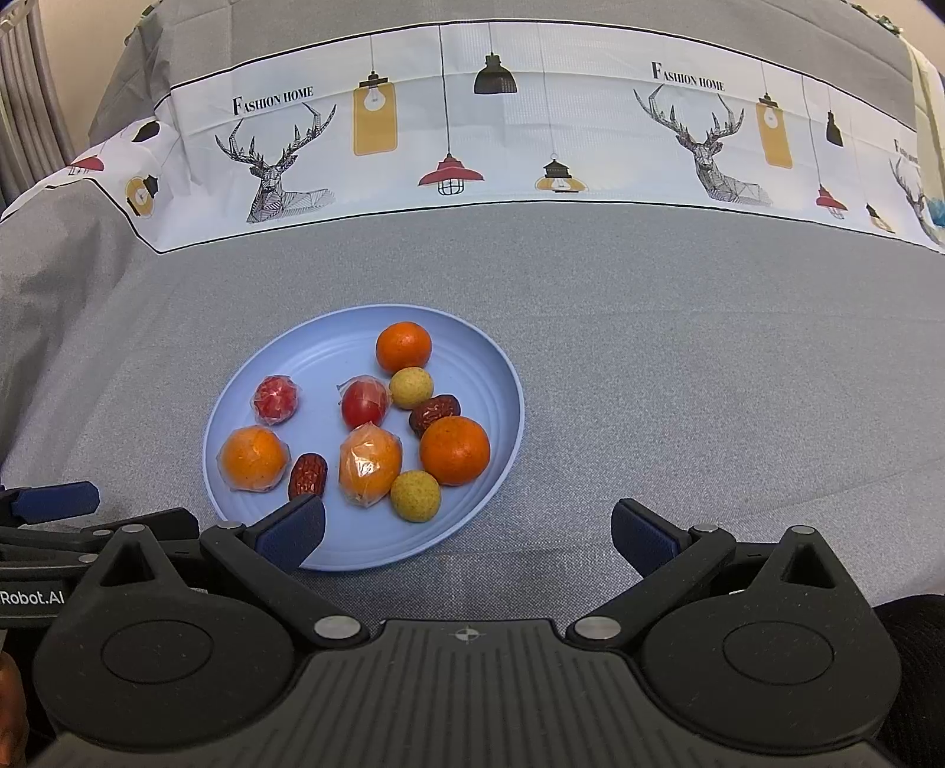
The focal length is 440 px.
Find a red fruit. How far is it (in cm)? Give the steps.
Location: (365, 398)
Edges: (341, 404), (390, 398)
Apparent span = sqrt((390 - 341)**2 + (404 - 398)**2) = 49 px
True span ~ 3.1 cm
Depth = focal length * true span / apparent span = 440 * 3.1 / 49 = 27.8 cm
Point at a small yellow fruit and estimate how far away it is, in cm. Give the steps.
Location: (414, 491)
Edges: (415, 470), (415, 522)
Apparent span = 522 - 470 = 52 px
True span ~ 2.7 cm
Depth = focal length * true span / apparent span = 440 * 2.7 / 52 = 22.8 cm
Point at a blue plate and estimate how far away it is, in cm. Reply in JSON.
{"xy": [326, 350], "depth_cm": 31.8}
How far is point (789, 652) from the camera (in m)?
0.042
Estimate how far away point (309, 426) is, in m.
0.278
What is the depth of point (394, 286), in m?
0.387
